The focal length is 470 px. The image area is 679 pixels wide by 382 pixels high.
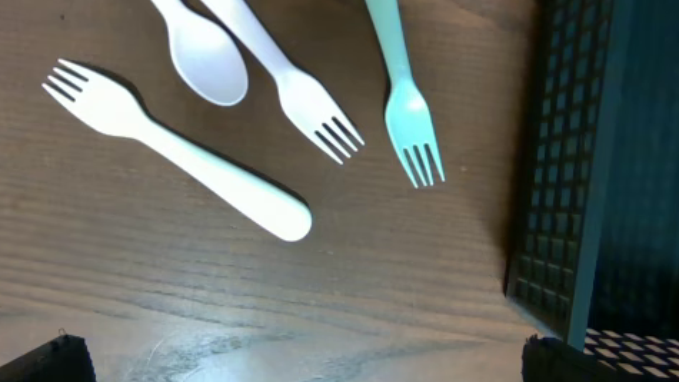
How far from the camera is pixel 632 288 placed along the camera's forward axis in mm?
281

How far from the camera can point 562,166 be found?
0.228 m

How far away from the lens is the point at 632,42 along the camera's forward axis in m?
0.282

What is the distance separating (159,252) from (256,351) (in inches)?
2.98

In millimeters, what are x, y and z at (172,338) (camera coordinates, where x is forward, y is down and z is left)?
(243, 80, 91)

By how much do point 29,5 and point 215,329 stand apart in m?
0.198

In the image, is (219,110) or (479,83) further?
(479,83)

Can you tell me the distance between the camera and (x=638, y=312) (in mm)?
281

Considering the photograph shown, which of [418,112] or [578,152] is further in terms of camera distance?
[418,112]

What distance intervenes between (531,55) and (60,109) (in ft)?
0.868

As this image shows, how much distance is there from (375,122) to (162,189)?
4.83 inches

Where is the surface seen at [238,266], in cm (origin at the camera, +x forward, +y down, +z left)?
(24.9, 4.1, 5.6)

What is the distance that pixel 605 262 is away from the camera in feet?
0.916

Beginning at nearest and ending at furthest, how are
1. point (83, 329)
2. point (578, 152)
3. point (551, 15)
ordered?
point (578, 152)
point (83, 329)
point (551, 15)

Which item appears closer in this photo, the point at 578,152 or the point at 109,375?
the point at 578,152

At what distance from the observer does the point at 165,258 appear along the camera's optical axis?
242 mm

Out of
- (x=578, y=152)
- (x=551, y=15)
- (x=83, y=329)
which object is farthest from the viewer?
(x=551, y=15)

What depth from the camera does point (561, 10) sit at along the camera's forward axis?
25.5 centimetres

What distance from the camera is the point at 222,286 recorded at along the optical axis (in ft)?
0.813

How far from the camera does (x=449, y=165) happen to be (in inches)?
10.68

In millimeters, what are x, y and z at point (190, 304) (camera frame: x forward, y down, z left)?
(245, 61, 81)

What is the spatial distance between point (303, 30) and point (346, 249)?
0.405 feet

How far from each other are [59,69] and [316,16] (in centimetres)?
14.1
